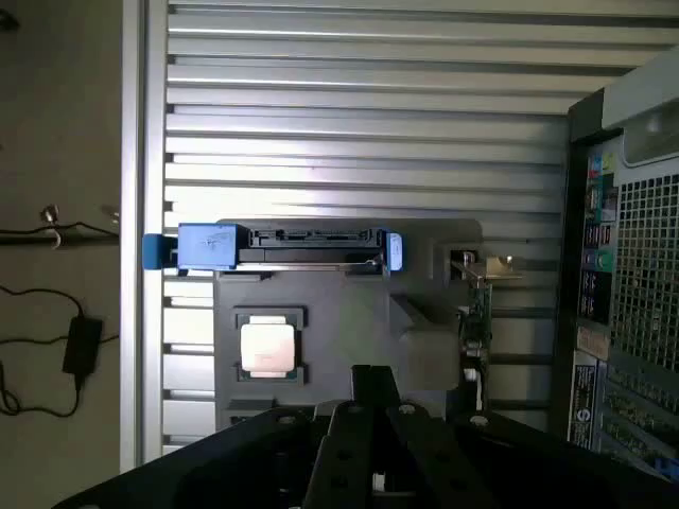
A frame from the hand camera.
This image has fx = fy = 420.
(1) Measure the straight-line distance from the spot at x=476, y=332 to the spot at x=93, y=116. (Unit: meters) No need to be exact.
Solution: ~1.33 m
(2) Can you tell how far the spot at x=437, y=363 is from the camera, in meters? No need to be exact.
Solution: Depth: 0.20 m.
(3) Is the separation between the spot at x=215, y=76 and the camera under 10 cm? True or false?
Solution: false
